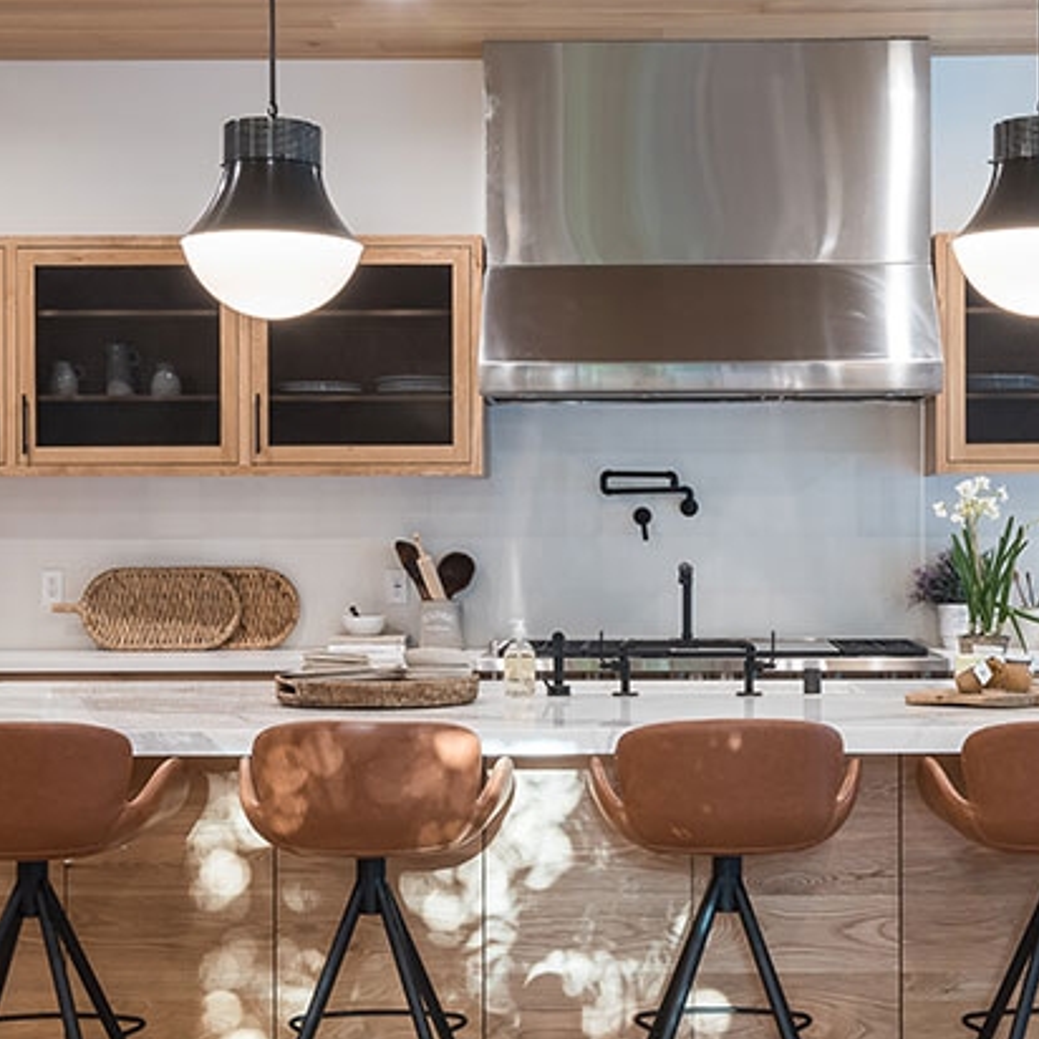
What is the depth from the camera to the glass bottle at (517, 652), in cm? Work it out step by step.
Edges: (518, 618), (520, 696)
True size parallel to the image plane: about 15.6 cm
Size in pixels = sqrt((520 - 518)^2 + (696 - 618)^2) = 78 px
Focal length: about 1790 px
Depth = focal length * true size / size in pixels = 1790 * 15.6 / 78 = 358.0 cm
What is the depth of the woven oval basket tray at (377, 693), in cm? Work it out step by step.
Edges: (274, 693), (480, 689)
True size parallel to the image plane: about 37.3 cm
Size in pixels = sqrt((480 - 274)^2 + (693 - 689)^2) = 206 px
Depth = focal length * true size / size in pixels = 1790 * 37.3 / 206 = 324.1 cm
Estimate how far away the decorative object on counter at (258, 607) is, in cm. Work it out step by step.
Edges: (262, 566), (262, 650)
True size parallel to the image plane: about 25.1 cm
Size in pixels = 650 - 566 = 84 px
Depth = focal length * true size / size in pixels = 1790 * 25.1 / 84 = 534.9 cm
